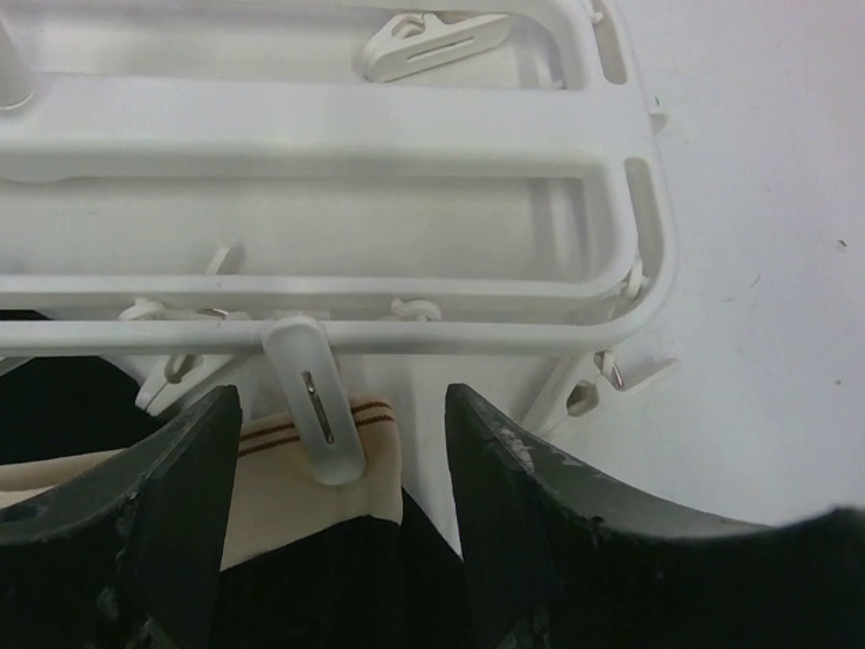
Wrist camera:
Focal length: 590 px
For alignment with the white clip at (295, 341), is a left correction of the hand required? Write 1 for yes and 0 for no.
1

